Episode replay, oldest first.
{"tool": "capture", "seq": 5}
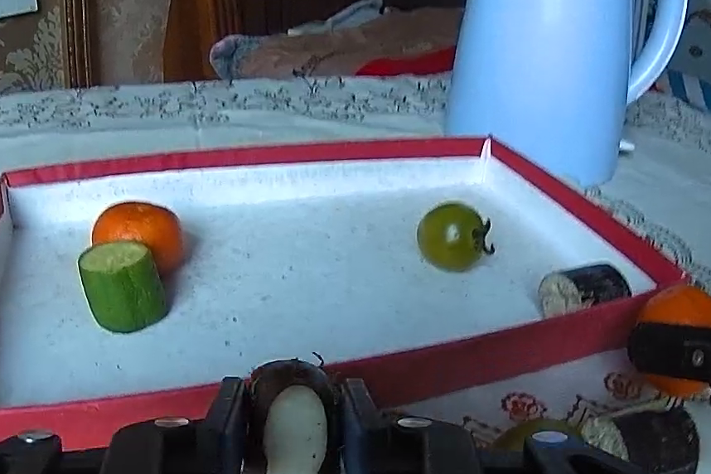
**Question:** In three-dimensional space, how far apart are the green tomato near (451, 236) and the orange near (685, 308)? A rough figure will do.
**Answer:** 12 cm

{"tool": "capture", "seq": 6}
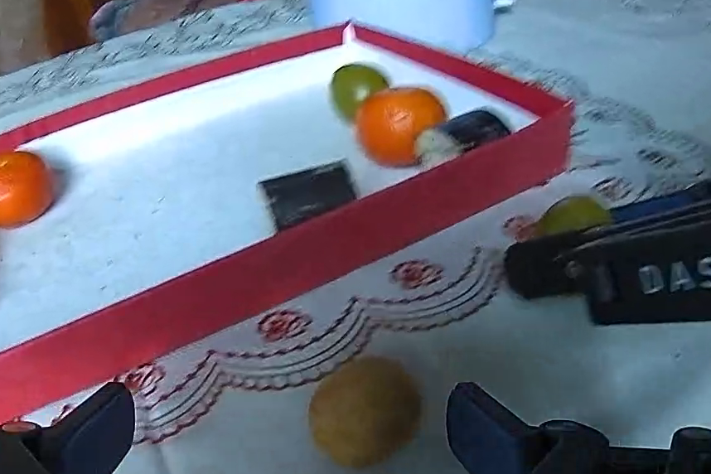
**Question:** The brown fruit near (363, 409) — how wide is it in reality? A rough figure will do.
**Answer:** 3 cm

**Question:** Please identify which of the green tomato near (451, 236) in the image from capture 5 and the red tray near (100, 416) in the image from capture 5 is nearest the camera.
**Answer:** the red tray

